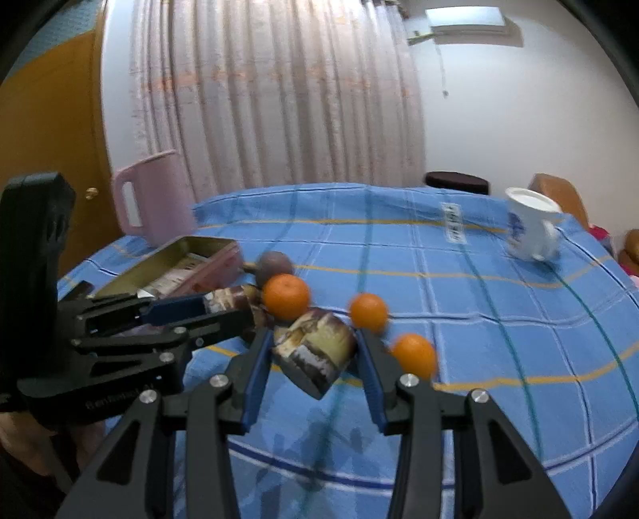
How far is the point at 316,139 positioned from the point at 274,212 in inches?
43.92

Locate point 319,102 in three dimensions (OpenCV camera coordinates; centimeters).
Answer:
(4.5, -105.2, 123.4)

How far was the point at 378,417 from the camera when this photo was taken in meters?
0.066

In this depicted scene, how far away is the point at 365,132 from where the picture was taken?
1.624m

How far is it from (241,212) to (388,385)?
529 mm

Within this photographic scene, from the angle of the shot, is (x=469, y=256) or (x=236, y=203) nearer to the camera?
(x=469, y=256)

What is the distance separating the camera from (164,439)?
5.2cm

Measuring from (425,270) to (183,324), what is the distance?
274 mm

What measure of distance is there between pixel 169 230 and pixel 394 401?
22.51 inches

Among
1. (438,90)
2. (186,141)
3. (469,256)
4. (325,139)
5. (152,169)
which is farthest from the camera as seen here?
(438,90)

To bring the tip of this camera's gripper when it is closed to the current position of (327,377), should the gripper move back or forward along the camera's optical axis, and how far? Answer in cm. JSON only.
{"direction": "back", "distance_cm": 3.6}

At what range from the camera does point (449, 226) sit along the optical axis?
374mm

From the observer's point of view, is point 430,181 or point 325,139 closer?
point 325,139

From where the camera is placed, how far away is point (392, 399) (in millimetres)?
67

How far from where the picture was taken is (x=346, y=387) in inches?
6.58

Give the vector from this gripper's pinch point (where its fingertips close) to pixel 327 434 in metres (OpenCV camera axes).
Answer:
(0.009, 0.069, 0.006)

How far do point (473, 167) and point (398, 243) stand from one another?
7.799 feet

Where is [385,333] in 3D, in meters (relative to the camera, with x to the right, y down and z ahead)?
(0.067, 0.054, 0.210)

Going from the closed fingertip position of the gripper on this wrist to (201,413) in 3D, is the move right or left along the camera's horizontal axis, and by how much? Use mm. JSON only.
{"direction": "left", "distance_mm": 33}

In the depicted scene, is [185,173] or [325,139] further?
[325,139]

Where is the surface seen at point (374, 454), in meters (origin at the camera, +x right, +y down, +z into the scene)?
(0.039, 0.113, 0.118)

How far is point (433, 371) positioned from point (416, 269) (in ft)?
0.542

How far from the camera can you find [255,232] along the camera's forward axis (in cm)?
46.3

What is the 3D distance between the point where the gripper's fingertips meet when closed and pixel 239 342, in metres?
0.118

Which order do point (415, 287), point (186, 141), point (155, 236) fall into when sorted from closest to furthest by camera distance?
point (415, 287), point (155, 236), point (186, 141)

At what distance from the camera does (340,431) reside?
0.447ft

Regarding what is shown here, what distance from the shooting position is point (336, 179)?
1562 millimetres
